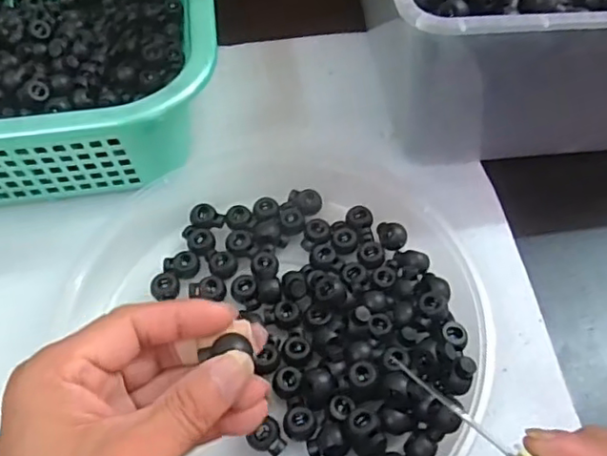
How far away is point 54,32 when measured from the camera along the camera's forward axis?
0.460 m

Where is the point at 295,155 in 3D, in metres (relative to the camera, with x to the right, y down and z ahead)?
(-0.005, -0.054, 0.437)

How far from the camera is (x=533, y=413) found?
13.20 inches

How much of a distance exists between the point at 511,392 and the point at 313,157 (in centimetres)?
20.4

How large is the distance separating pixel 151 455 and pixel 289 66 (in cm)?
35.1

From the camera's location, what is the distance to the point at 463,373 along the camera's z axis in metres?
0.313

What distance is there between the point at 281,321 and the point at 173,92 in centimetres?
14.6

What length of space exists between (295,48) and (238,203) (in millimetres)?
177

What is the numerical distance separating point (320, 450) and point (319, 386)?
0.104 feet

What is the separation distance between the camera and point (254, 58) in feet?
1.647

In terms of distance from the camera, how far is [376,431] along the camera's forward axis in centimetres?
30.8

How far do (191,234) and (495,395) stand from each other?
0.683 feet

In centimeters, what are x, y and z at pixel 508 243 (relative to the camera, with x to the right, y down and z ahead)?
(13.4, 1.0, 38.9)

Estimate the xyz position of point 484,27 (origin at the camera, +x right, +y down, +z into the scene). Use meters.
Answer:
(0.093, -0.103, 0.303)

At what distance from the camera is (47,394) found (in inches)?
8.82

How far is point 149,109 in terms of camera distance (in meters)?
0.331

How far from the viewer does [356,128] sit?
44.6cm

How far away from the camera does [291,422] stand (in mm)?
322
